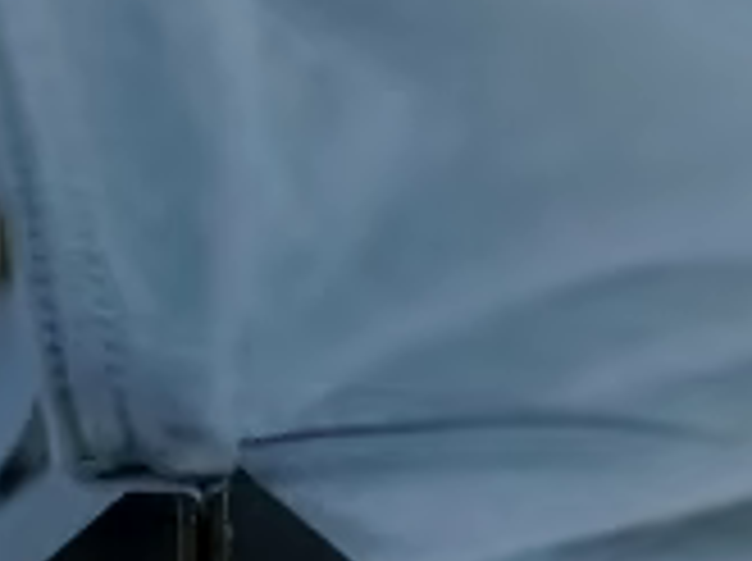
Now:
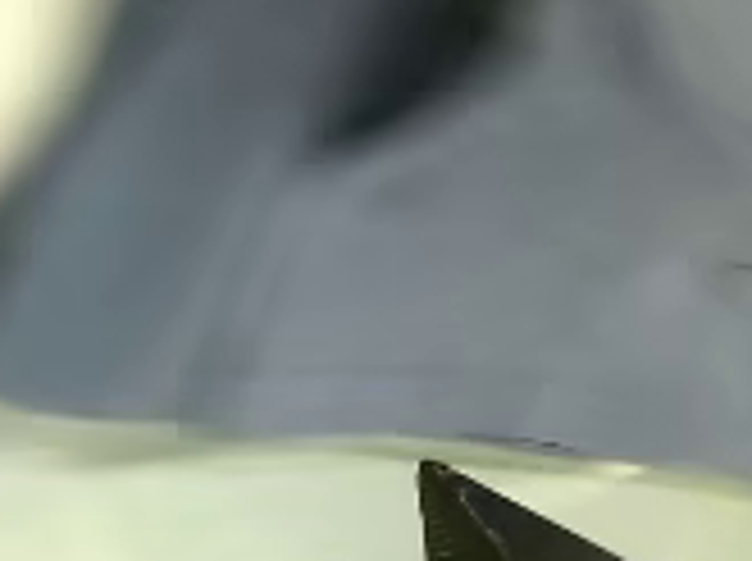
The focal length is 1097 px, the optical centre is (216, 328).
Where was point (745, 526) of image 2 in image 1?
out of view
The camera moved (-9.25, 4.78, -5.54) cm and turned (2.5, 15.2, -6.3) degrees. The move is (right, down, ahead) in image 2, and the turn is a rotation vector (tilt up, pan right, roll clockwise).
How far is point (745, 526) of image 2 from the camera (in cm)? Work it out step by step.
Same point in image 1: out of view, so can't triangulate
Depth by eye: about 49.3 cm
